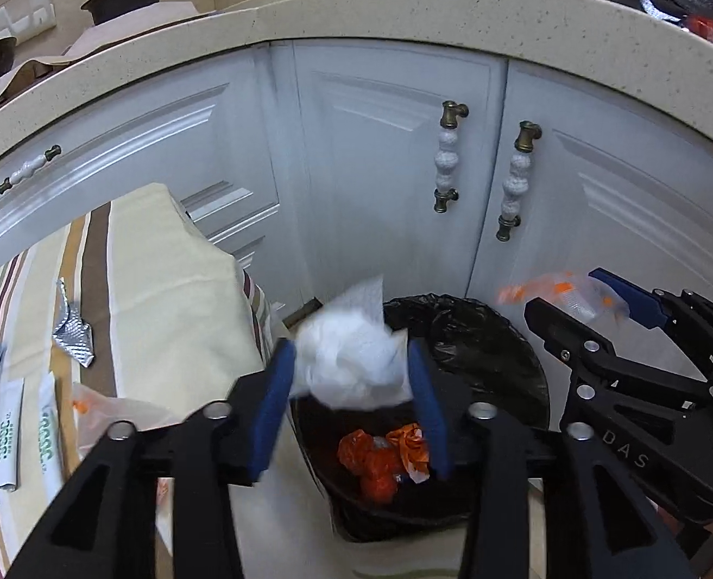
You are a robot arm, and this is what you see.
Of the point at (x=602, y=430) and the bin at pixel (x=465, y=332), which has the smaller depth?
The point at (x=602, y=430), it seems.
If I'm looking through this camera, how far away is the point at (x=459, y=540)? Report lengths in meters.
I'd estimate 0.216m.
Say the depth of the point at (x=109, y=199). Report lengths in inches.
I'd estimate 15.6in.
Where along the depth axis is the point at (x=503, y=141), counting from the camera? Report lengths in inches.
Roughly 10.4in from the viewpoint.
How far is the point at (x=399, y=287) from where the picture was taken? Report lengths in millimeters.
I'd say 530mm.
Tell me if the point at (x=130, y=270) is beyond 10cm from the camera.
yes
